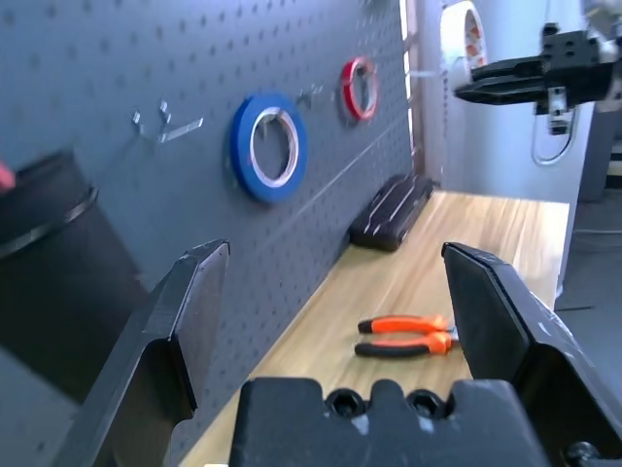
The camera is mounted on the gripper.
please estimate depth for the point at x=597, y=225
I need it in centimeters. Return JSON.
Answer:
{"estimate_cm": 143.8}
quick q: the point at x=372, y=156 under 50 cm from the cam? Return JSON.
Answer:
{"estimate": false}
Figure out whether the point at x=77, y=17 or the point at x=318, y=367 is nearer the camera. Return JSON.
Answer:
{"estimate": "point at x=77, y=17"}
